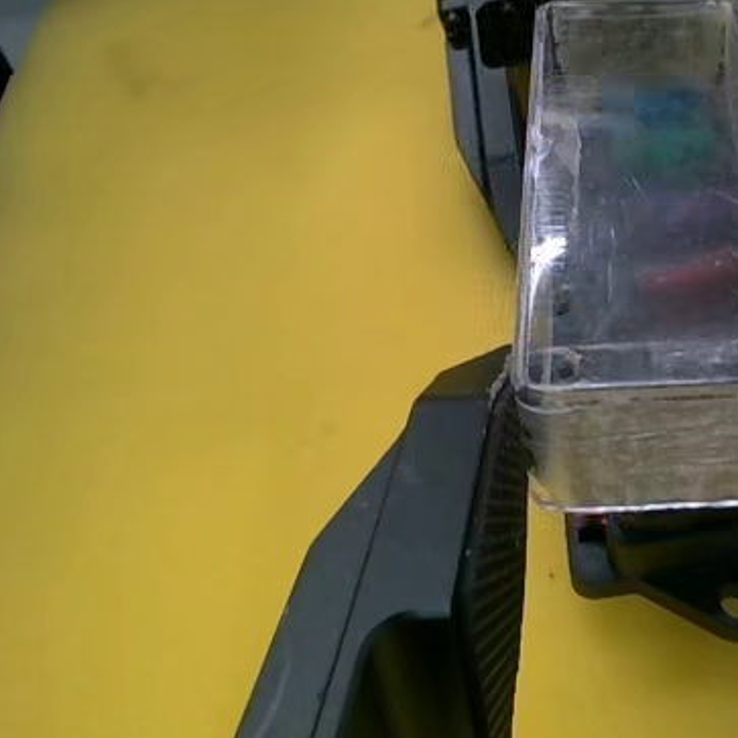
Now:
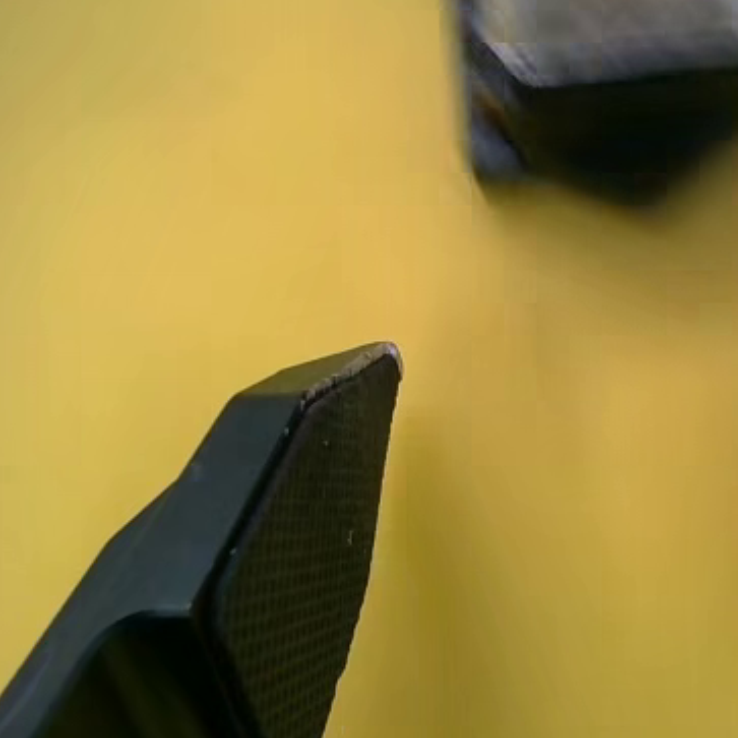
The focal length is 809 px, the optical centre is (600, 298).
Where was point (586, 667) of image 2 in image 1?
out of view
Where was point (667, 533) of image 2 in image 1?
out of view
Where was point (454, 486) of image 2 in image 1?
out of view
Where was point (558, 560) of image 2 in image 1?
out of view
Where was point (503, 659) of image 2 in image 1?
out of view
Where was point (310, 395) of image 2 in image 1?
on the gripper
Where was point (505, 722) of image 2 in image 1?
out of view
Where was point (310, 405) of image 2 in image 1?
on the gripper
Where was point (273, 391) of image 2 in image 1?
on the gripper
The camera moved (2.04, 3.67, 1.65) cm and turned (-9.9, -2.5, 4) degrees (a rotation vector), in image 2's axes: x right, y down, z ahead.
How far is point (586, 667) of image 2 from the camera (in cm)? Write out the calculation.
Same point in image 1: out of view, so can't triangulate
Depth by eye: about 9.2 cm
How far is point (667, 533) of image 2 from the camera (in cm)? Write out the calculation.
Same point in image 1: out of view, so can't triangulate
Depth by eye: about 9.9 cm
